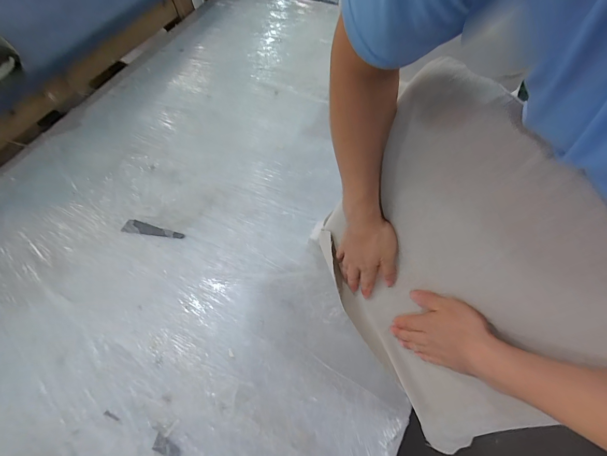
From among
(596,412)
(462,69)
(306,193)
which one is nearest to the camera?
(596,412)

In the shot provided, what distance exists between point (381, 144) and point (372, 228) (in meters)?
0.125

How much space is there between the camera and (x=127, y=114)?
34.47 inches

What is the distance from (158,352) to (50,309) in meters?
0.271

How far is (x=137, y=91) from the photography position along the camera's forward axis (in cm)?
92.5

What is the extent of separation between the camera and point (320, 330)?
572 millimetres

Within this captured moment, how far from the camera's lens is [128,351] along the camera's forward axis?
570 mm

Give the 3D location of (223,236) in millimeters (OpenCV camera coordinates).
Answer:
(-185, 20, 678)

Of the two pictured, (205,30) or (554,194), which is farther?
(205,30)

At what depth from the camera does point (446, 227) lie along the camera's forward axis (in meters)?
0.390

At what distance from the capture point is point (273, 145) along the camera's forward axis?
2.602 feet

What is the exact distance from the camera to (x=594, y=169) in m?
0.215

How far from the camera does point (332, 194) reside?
71.2 centimetres

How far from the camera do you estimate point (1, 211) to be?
2.440 feet

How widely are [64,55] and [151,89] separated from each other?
1.096 feet

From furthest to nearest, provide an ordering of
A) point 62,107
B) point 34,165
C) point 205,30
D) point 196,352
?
point 205,30
point 62,107
point 34,165
point 196,352

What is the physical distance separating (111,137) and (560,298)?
1034 mm

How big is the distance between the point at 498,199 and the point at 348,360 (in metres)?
0.378

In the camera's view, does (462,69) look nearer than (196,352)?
Yes

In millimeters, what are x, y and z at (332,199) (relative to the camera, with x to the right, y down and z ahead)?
(71, -68, 707)

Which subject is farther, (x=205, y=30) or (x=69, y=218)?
(x=205, y=30)

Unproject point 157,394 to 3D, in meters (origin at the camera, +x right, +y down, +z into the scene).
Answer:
(-0.268, 0.305, 0.535)

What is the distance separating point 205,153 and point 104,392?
1.890 feet
